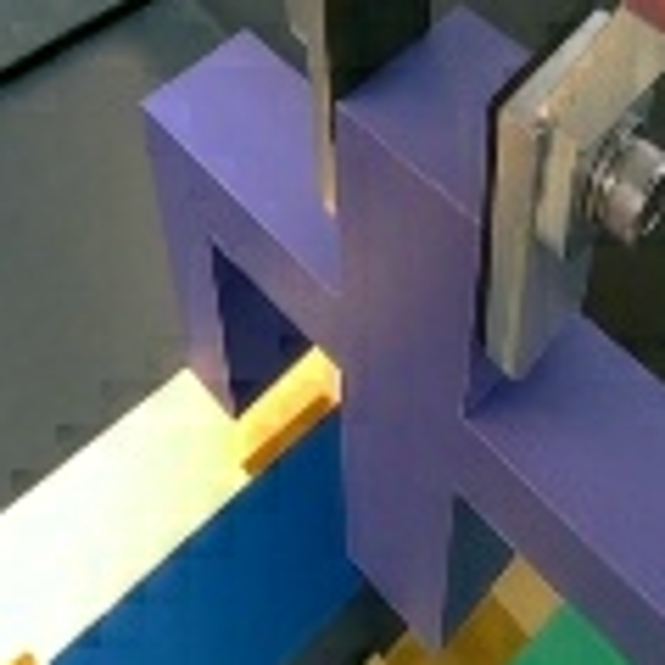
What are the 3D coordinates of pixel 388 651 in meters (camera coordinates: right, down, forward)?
(0.016, 0.067, 0.240)

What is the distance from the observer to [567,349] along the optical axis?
0.153 metres

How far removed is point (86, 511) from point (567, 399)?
162 mm

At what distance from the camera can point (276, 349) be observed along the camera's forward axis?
0.232 metres

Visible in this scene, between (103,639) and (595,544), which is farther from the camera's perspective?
(103,639)

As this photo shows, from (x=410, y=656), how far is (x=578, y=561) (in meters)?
0.117

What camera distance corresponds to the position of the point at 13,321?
1.236 feet

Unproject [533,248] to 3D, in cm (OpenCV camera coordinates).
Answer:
(2.8, -0.9, 11.9)

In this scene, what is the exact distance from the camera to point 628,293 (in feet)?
1.052

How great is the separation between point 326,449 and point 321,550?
2.3 centimetres

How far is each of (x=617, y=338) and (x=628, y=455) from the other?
7.78 inches

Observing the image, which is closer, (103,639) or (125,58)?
(103,639)

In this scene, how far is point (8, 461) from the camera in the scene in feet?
1.111

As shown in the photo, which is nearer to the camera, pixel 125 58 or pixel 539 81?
pixel 539 81

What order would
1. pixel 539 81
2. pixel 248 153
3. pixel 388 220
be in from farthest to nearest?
pixel 248 153 → pixel 388 220 → pixel 539 81

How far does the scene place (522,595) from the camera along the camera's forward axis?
236mm

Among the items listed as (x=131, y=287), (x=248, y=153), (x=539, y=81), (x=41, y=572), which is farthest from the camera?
(x=131, y=287)

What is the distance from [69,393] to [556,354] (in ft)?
0.814

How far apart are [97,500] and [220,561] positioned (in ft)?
0.204

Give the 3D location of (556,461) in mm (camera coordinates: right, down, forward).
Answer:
(37, 16, 141)

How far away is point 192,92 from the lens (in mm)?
194

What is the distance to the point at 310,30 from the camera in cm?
13.4

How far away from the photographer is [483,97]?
138 millimetres
